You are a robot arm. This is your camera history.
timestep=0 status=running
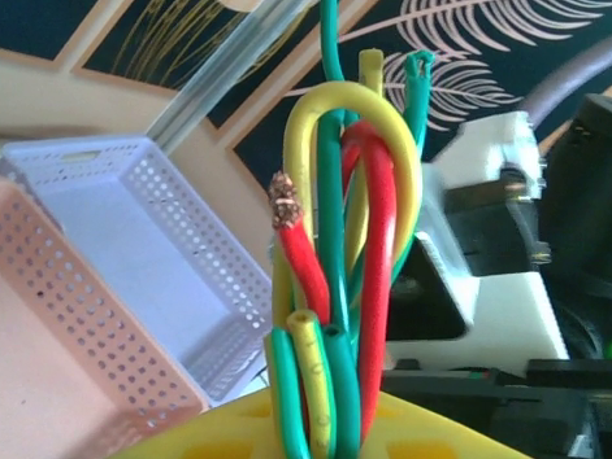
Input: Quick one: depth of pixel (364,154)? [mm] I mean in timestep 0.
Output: 75 millimeters
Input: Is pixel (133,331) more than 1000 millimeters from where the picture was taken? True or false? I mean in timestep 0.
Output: False
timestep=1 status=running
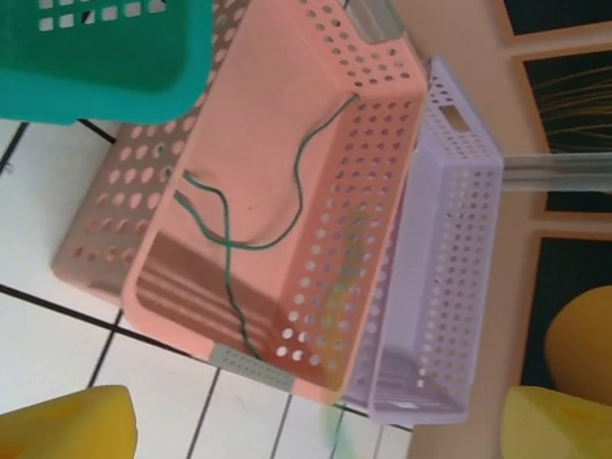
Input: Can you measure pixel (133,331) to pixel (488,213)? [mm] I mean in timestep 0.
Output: 430 millimeters
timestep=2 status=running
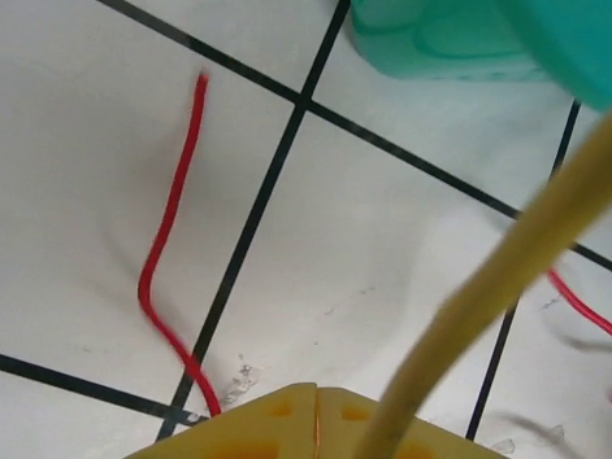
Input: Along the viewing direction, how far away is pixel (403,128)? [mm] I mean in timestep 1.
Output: 450 millimeters
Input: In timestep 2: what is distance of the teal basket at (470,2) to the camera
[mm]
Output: 90 millimeters
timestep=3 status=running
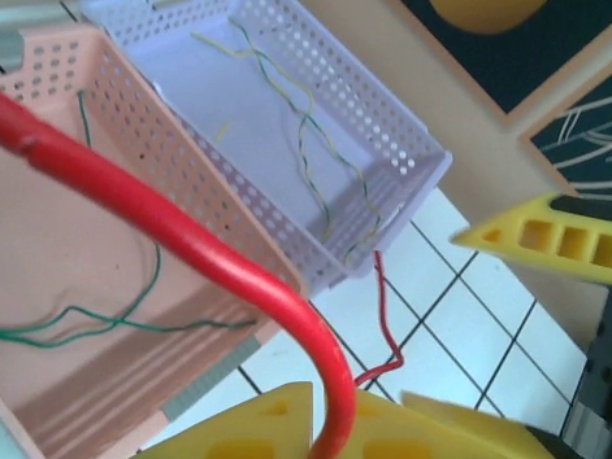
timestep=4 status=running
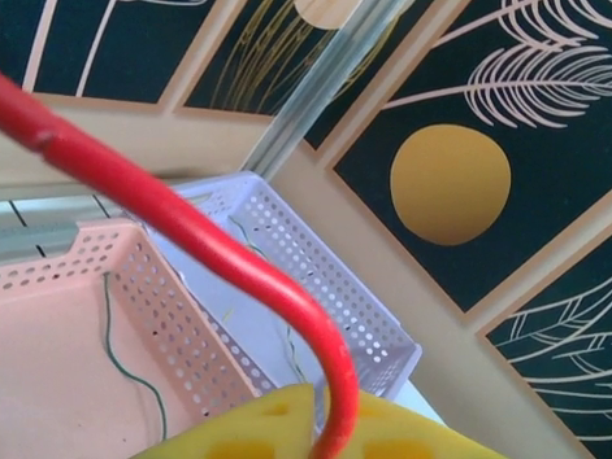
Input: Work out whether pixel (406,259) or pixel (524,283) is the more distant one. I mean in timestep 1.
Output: Pixel (524,283)
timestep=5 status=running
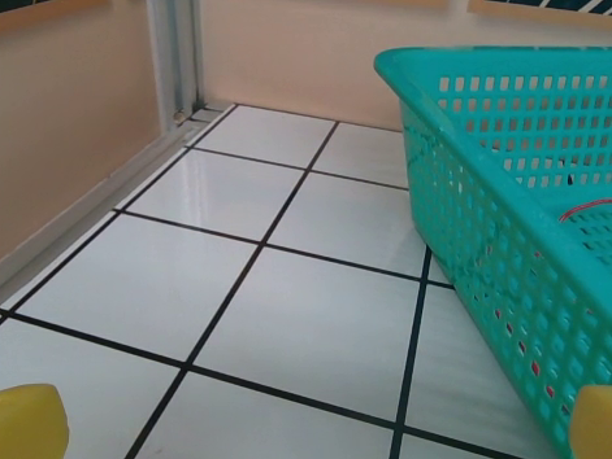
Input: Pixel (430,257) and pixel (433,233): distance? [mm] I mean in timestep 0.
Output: 9 millimeters
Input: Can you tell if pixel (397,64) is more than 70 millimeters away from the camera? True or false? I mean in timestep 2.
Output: True
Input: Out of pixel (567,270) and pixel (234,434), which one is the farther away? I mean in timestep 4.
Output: Pixel (567,270)
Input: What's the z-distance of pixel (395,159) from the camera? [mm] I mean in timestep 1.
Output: 441 millimeters
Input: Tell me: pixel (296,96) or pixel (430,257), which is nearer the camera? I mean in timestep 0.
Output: Pixel (430,257)
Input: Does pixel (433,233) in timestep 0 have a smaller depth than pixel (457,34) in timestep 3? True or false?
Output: True
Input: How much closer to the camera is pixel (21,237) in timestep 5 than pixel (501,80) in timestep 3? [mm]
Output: 270 millimeters
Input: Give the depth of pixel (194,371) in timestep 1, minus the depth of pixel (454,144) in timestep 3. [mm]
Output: -345 millimeters
